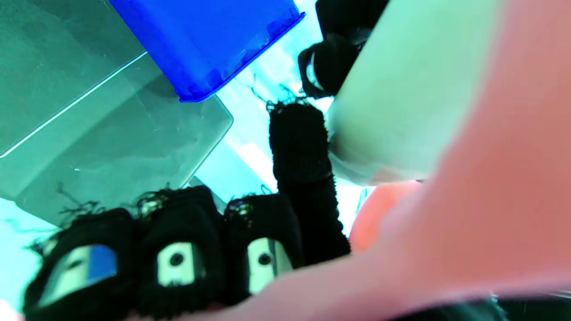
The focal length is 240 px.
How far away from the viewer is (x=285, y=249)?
0.237 ft

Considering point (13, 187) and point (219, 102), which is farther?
point (219, 102)

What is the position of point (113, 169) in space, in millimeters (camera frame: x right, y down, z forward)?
(-273, 8, 403)

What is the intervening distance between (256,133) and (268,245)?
1.817ft

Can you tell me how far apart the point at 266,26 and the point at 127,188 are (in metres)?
0.35

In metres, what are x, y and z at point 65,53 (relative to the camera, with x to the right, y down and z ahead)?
(-0.332, -0.174, 0.375)

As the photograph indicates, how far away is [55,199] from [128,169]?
0.10m

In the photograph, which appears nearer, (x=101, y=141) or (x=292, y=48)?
(x=101, y=141)

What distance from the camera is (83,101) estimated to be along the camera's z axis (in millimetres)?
387

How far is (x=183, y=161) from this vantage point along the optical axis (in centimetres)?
48.3

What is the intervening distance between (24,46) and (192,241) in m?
0.48

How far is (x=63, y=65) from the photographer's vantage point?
37.3 cm

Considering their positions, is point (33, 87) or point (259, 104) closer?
point (33, 87)

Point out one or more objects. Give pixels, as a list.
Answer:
- pink handle (491, 178)
- roll (401, 98)

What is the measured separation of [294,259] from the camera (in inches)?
2.80

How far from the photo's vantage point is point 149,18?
11.99 inches

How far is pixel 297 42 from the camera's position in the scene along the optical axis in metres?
0.76

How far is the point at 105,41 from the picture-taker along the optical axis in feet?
1.35
